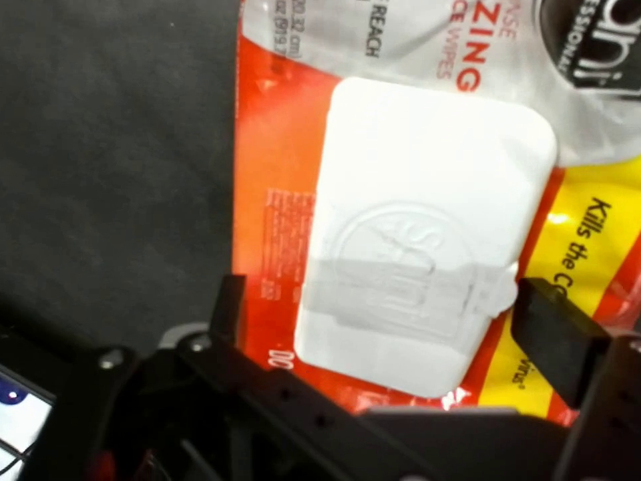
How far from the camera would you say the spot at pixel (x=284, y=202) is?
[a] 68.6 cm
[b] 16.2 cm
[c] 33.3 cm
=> b
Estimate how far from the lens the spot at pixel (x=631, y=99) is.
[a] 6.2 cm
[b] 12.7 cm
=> b
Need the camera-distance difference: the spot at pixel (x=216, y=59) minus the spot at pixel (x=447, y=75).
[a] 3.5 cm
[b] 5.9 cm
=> b
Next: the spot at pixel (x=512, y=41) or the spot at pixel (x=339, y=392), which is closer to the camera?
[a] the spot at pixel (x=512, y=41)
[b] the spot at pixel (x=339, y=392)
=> a
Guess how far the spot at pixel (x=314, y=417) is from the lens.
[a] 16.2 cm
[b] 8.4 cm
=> b
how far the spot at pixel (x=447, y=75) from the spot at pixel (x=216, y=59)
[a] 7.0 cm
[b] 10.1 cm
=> b
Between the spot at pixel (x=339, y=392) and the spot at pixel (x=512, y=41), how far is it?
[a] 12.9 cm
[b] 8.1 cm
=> a
